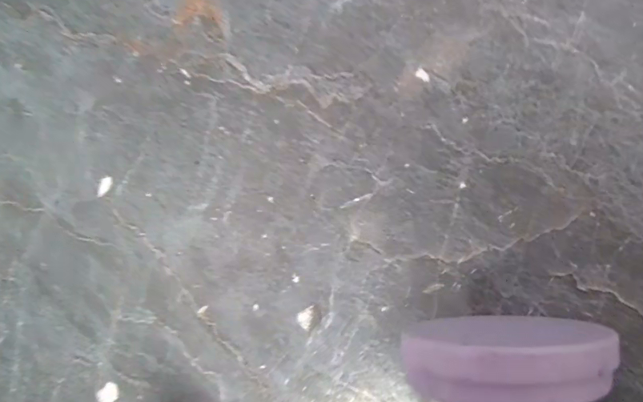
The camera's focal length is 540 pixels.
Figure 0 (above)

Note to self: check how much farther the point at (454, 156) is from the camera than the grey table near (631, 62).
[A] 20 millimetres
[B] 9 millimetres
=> A
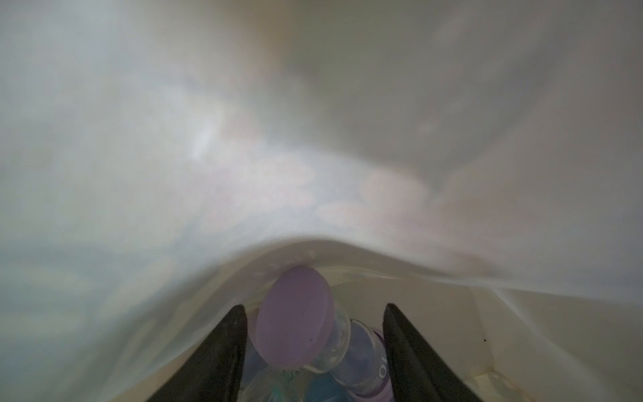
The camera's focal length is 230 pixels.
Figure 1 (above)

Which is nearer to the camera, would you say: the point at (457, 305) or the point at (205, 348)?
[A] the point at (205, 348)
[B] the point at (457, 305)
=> A
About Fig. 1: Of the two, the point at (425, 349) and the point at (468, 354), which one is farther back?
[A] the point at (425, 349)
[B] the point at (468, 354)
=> B
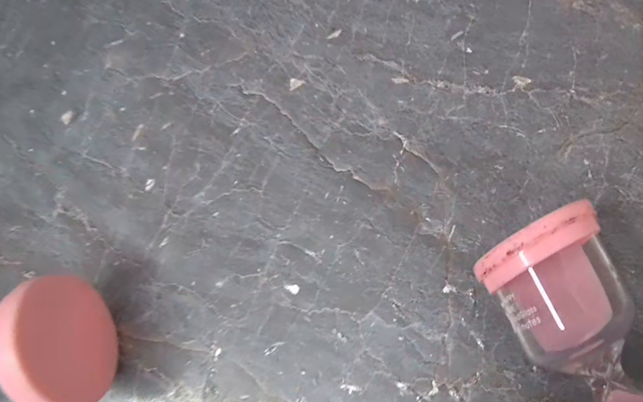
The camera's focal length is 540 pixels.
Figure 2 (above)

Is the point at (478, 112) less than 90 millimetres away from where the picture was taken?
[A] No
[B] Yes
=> A
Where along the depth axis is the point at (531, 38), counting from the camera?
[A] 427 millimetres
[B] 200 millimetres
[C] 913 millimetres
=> B
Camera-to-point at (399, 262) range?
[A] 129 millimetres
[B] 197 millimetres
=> B
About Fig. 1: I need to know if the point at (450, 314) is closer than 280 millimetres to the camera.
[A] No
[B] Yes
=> B
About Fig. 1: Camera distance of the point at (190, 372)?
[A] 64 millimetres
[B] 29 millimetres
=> A
